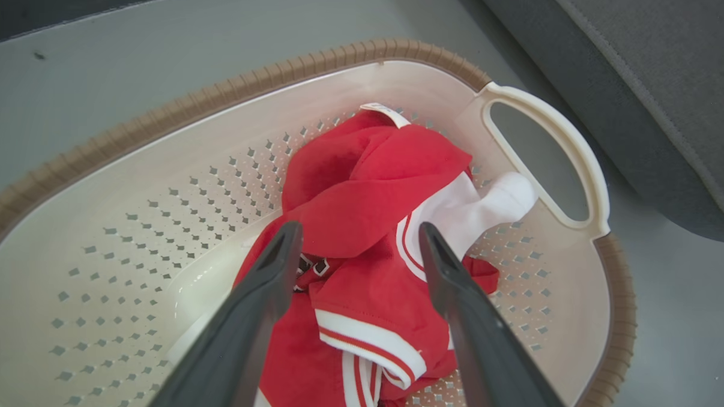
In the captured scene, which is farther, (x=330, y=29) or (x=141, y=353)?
(x=330, y=29)

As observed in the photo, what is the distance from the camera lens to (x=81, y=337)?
15.4 cm

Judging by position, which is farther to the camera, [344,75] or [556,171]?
[556,171]

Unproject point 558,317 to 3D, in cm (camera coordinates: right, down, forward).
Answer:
(12.4, 7.2, 17.8)

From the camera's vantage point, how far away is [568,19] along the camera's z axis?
0.30 meters

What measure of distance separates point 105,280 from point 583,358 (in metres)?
0.29

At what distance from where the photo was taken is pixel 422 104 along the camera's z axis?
21.8 cm

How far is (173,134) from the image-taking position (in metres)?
0.15

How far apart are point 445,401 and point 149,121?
0.24m

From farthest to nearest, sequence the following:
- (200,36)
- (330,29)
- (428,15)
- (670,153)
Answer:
1. (428,15)
2. (330,29)
3. (200,36)
4. (670,153)

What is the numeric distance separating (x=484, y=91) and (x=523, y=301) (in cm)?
14.7

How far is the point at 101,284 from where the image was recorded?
6.86 inches

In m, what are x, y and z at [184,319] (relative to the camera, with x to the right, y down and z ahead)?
(-0.150, 0.098, 0.235)

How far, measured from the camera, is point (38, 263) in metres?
0.13

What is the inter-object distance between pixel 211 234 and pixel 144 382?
0.12 metres

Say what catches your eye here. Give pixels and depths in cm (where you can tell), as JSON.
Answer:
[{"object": "clothing", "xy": [362, 208], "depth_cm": 16.1}, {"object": "white sleeve", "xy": [500, 202]}, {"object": "handle", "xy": [548, 123]}, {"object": "basket", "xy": [152, 120], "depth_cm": 13.9}]

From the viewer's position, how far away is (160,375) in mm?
202

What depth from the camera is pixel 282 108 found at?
191 millimetres
